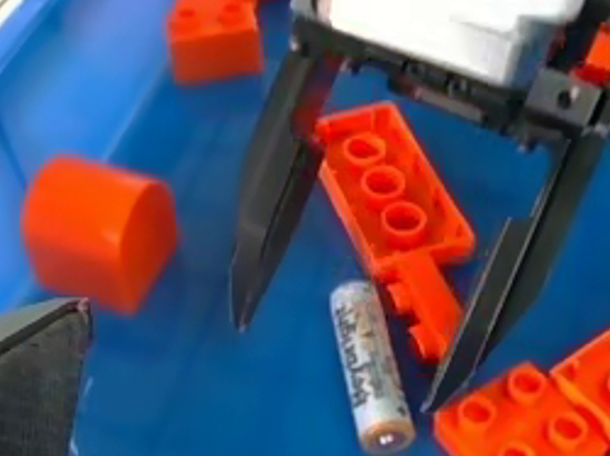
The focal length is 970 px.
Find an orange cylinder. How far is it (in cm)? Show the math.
Pixel: (91, 225)
Endpoints: (23, 212), (173, 257)
Apparent span = √((173 - 23)² + (257 - 212)²) = 157 px
Physical span ≈ 4.2 cm
Distance from the camera = focal length × physical span / apparent span = 970 × 4.2 / 157 = 25.9 cm
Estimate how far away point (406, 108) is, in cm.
31.1
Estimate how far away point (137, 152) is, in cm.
30.0
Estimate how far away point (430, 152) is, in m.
0.296
